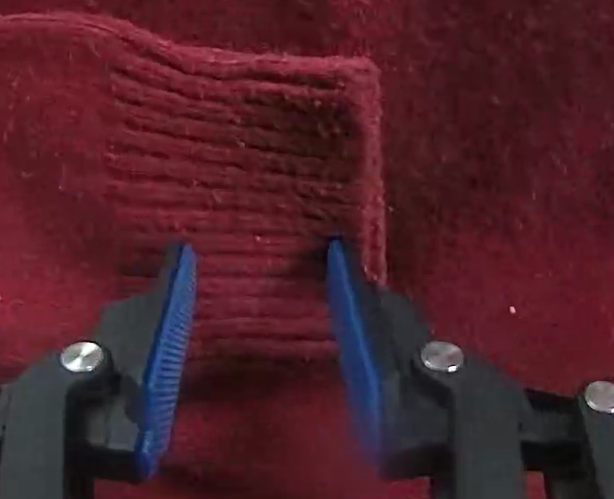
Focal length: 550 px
Question: Report the depth value at the spot at (317, 229). Measure in m. Reply in plain English.
Answer: I'd say 0.118m.

Question: The spot at (110, 379) is how far from the spot at (211, 284) (m)? Reply in plain English.
Answer: They're about 0.048m apart.

Question: which of the spot at (110, 379) and the spot at (211, 284) does the camera see from farther away
Reply in plain English.
Answer: The spot at (211, 284) is deeper.

